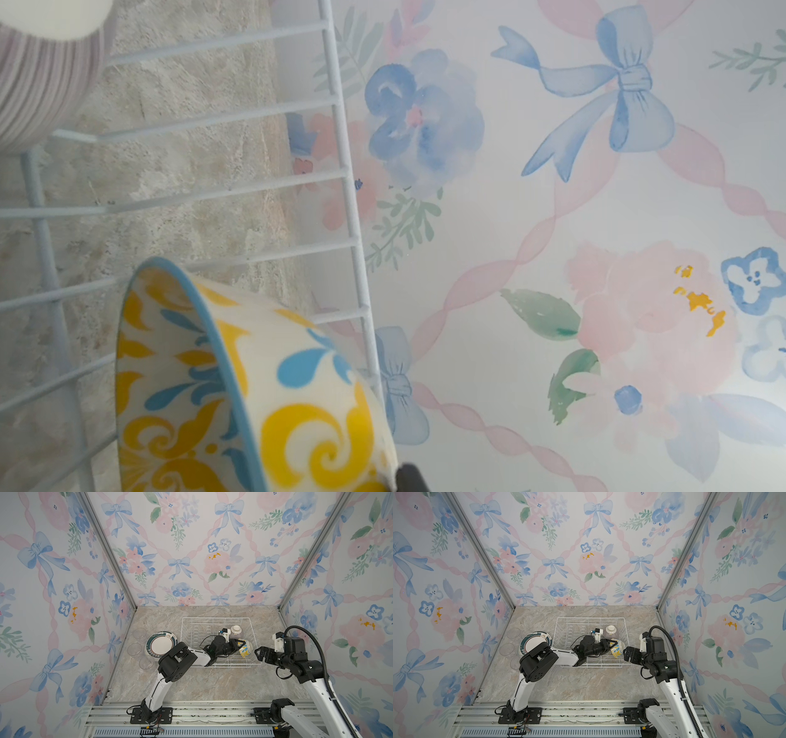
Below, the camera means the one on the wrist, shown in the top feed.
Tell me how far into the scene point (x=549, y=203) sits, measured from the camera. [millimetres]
approx. 498 mm
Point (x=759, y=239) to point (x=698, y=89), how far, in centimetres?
approx. 15.6 cm
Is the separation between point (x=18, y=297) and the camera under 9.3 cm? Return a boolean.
false
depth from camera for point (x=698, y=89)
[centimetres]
approx. 47.5 cm
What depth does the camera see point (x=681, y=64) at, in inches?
approx. 18.7 in
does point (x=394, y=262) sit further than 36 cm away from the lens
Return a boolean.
true
